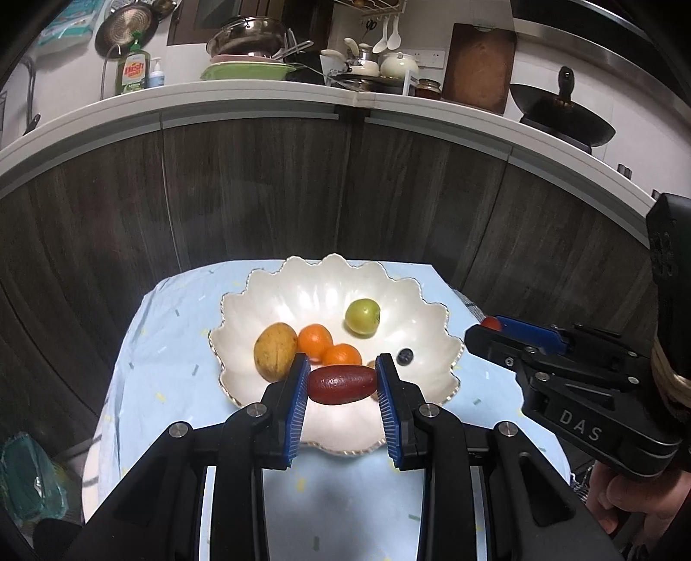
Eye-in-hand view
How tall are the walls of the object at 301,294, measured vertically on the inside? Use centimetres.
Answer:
6.0 centimetres
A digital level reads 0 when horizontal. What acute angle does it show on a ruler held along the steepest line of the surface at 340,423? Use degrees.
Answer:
12 degrees
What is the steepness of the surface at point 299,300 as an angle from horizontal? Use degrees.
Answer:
44 degrees
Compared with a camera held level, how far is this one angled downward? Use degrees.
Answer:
36 degrees
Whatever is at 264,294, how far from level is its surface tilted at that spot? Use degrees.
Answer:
54 degrees
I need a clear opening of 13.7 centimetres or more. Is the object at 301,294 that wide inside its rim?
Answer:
Yep
